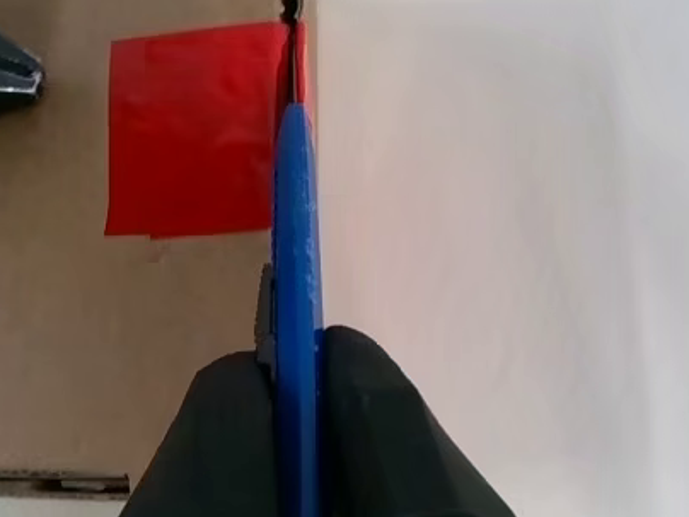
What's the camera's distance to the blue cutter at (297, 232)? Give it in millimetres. 93 millimetres
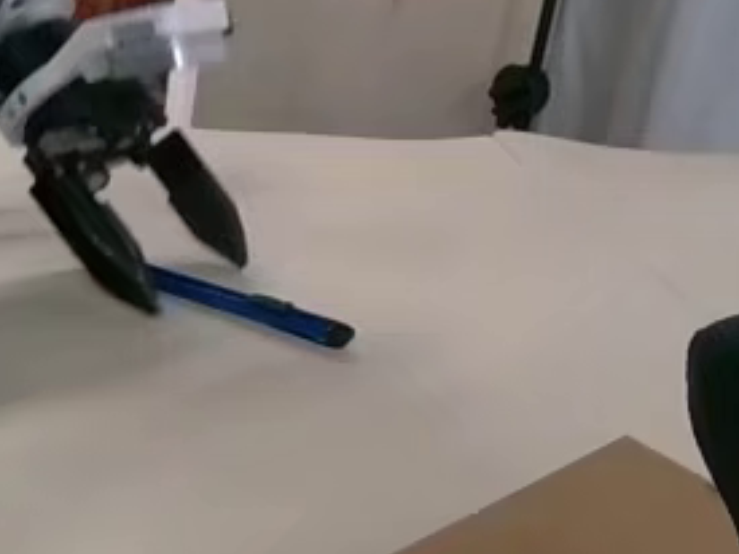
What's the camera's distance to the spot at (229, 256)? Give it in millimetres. 511 millimetres
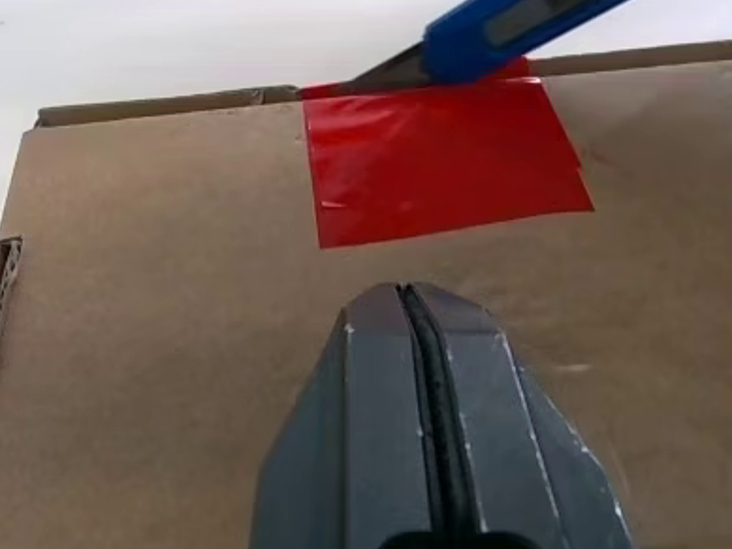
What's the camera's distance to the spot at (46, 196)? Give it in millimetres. 126 millimetres
